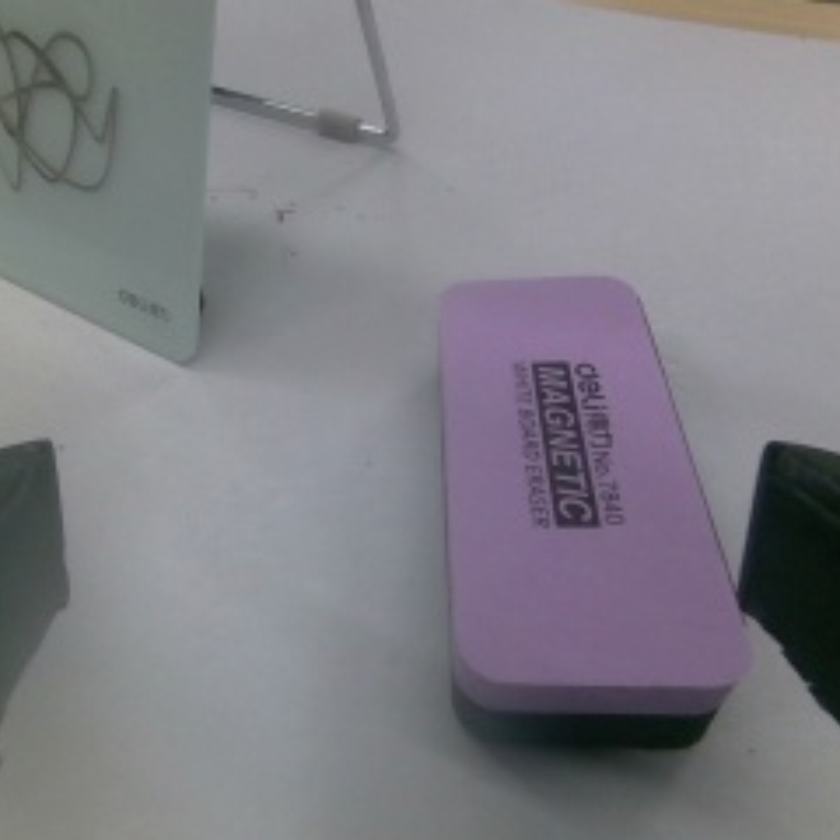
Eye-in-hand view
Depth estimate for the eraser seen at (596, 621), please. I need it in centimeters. Around 13.4 cm.
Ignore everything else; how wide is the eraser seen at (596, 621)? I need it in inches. Roughly 1.9 in.
